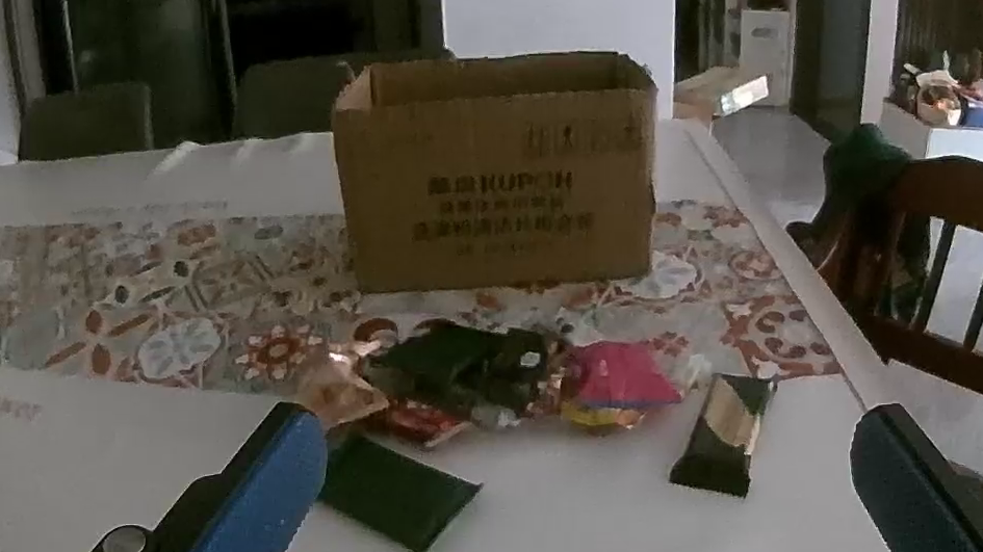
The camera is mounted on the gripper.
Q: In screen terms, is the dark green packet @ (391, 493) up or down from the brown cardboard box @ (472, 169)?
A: down
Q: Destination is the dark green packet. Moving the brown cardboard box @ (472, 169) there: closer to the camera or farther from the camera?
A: closer
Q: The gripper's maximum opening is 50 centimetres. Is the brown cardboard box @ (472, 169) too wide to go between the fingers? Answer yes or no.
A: no
